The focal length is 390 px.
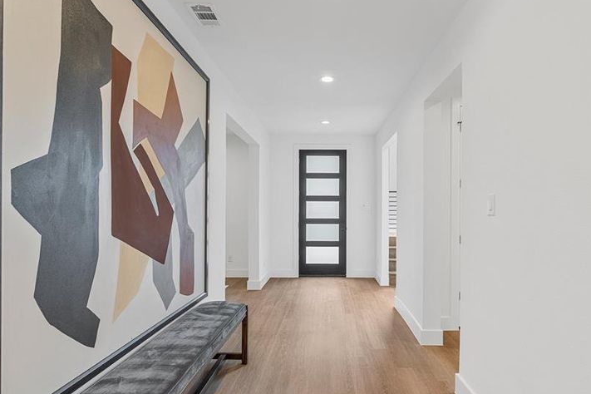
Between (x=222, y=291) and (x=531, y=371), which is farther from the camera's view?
(x=222, y=291)

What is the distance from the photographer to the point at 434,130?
11.4ft

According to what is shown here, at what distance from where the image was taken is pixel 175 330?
7.70ft

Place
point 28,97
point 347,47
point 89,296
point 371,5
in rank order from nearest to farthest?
1. point 28,97
2. point 89,296
3. point 371,5
4. point 347,47

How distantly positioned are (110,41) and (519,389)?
8.02 ft

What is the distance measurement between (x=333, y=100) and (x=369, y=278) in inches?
137

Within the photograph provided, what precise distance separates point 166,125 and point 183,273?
100cm

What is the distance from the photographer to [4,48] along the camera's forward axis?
1.29 meters

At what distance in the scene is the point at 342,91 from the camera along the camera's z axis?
441cm

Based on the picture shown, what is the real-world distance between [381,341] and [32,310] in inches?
116

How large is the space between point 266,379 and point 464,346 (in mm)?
1389

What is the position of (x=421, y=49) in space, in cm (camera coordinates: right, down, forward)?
(104, -121, 319)

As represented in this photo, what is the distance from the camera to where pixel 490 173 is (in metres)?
2.05

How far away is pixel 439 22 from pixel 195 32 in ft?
5.81

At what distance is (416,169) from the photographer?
380 centimetres

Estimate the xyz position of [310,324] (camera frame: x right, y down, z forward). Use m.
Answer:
(0.17, 1.37, 4.14)

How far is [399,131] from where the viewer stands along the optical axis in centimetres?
471

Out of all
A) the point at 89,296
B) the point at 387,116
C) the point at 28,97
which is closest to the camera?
the point at 28,97

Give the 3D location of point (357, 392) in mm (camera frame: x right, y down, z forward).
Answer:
(418, 1306, 2533)

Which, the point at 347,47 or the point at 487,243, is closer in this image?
the point at 487,243

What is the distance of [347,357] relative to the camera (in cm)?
316

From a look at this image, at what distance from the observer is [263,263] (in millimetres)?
6378

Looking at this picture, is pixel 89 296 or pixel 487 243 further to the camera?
pixel 487 243
